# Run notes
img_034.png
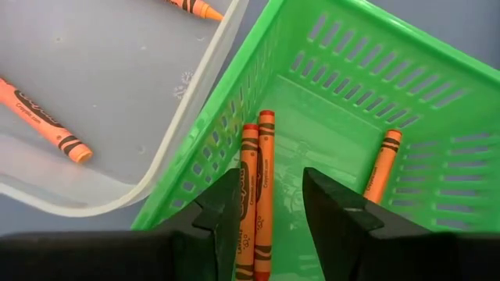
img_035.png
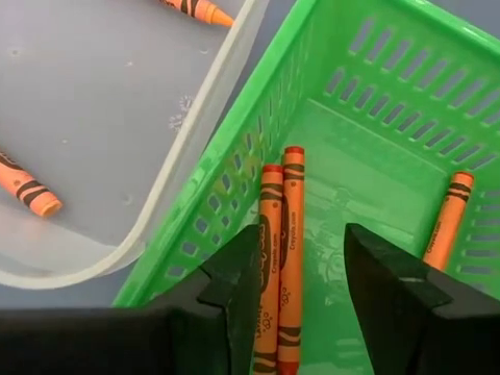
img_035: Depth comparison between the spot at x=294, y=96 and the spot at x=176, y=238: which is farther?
The spot at x=294, y=96
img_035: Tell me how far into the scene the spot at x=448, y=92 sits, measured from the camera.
~4.6 in
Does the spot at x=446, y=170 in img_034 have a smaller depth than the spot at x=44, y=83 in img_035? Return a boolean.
True
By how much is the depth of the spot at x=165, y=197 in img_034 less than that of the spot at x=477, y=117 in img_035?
1.7 in
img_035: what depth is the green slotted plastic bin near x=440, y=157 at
~5.6 in
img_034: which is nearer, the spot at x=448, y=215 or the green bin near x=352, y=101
The spot at x=448, y=215
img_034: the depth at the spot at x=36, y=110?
~4.7 in
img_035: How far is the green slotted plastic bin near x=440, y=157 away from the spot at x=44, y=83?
~6.7 in
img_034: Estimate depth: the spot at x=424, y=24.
~7.0 in
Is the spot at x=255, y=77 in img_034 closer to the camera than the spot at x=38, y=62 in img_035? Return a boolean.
True
